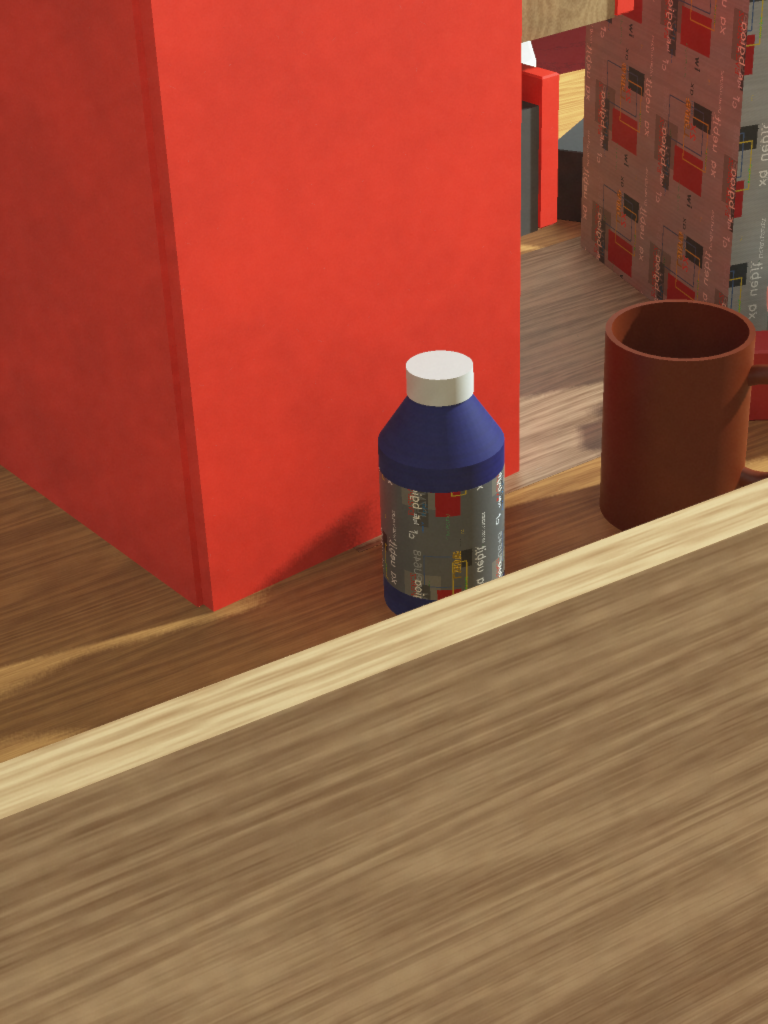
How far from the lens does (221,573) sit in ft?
2.648

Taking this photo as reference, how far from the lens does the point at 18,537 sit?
0.880 metres

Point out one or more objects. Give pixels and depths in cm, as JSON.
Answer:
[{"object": "bottle", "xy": [440, 486], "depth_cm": 75.7}]

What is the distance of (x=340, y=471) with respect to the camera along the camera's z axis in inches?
32.80

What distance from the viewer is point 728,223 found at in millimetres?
994

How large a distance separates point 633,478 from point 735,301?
0.220 m

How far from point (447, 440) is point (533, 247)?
0.476 meters

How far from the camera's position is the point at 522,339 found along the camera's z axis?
1.066 metres

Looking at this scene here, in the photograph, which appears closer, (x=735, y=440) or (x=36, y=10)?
(x=36, y=10)

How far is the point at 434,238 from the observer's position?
81.5 centimetres

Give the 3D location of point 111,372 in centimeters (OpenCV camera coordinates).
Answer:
(-12.8, -6.5, 80.1)

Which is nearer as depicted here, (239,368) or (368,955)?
(368,955)

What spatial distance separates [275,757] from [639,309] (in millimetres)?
478

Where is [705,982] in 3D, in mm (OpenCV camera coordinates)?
(112, 163, 592)

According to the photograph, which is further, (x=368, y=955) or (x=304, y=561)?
(x=304, y=561)

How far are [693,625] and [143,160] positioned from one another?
33.2 centimetres

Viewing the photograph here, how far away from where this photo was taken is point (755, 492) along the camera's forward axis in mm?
519

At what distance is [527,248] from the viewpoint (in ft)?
3.924
